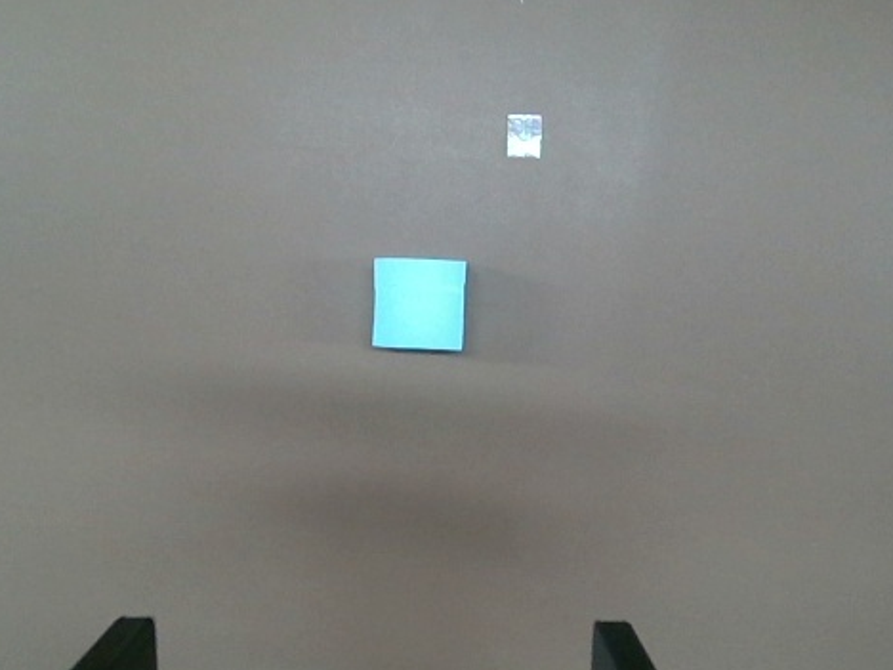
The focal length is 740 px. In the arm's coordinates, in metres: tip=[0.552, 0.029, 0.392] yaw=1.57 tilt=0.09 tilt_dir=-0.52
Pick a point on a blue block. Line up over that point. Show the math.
Blue block: pixel (420, 291)
Spot straight below the gripper: (435, 346)
Gap right in the image ≈ -0.008 m
Gap up in the image ≈ 0.046 m
Image right, in the arm's axes = (cos(yaw), sin(yaw)) = (cos(1.57), sin(1.57)) = (0.001, 1.000)
Image up, in the arm's axes = (-sin(yaw), cos(yaw)) = (-1.000, 0.001)
Move = gap right × image right + gap up × image up = -0.008 × (0.001, 1.000) + 0.046 × (-1.000, 0.001) = (-0.046, -0.008) m
New position = tip + move = (0.552, 0.029) + (-0.046, -0.008) = (0.506, 0.021) m
Length of the move = √((-0.046)² + (-0.008)²) = 0.047 m
Lined up before the move (within 0.02 m)? 0.047 ≥ 0.02, so no
